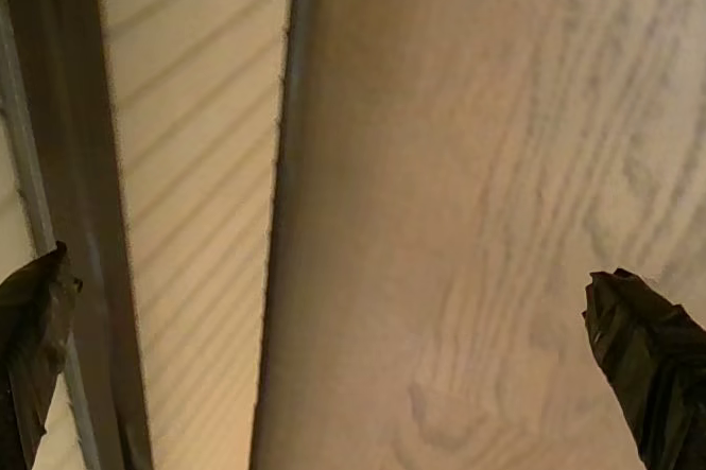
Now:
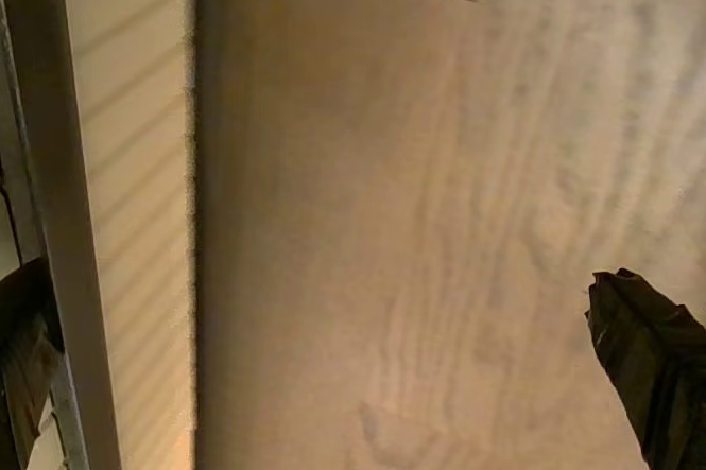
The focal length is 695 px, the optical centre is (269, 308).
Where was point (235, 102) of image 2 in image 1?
[306, 88]
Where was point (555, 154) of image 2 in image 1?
[624, 145]
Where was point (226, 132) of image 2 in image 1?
[296, 116]
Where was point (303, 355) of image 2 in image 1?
[357, 336]
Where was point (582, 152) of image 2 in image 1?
[651, 143]
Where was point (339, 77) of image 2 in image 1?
[412, 66]
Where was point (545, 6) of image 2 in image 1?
[624, 1]
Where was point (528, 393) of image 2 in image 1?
[580, 377]
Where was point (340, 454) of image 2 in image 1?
[387, 433]
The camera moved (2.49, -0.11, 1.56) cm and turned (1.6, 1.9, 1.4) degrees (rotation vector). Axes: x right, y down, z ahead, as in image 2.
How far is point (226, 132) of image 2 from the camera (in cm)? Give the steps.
Match in image 1: (296, 116)
Lens distortion: small
Corrected for the turn = (296, 116) rotated by (-1.6, -1.9, -1.4) degrees = (268, 137)
Shift in x = 268 - 226 = 42 px
Pixels from centre = 268 - 269 = -1 px
Depth = (focal length × move right - pixels from centre × move ahead) / shift = (695 × 2.49 - (-1) × 1.56) / 42 = (1730.55 - (-1.56)) / 42 = 1732.11 / 42 = 41.2 cm
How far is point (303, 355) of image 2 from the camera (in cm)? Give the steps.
Match in image 1: (357, 336)
Lens distortion: small
Corrected for the turn = (357, 336) rotated by (-1.6, -1.9, -1.4) degrees = (335, 353)
Shift in x = 335 - 303 = 32 px
Pixels from centre = 335 - 269 = 66 px
Depth = (focal length × move right - pixels from centre × move ahead) / shift = (695 × 2.49 - 66 × 1.56) / 32 = (1730.55 - 102.96) / 32 = 1627.59 / 32 = 50.9 cm
